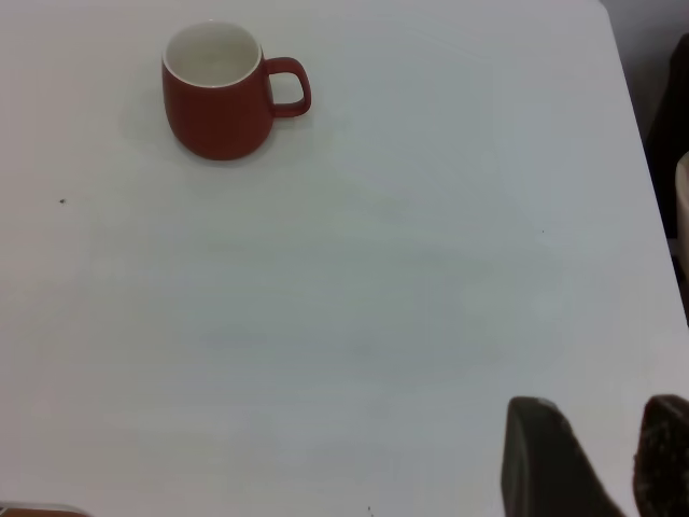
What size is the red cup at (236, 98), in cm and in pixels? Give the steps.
True size ≈ 10.9 cm
Opposite edges: (185, 28), (266, 138)
Apparent size = √((266 − 185)² + (138 − 28)²) = 137 px
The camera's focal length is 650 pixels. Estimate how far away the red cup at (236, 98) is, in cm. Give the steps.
Distance from the camera = focal length × true size ÷ apparent size = 650 × 10.9 ÷ 137 = 51.7 cm
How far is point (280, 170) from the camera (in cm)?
58.2
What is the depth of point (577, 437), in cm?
47.4
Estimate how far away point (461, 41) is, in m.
0.672
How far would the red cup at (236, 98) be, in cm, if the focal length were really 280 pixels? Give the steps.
Distance from the camera = focal length × true size ÷ apparent size = 280 × 10.9 ÷ 137 = 22.3 cm
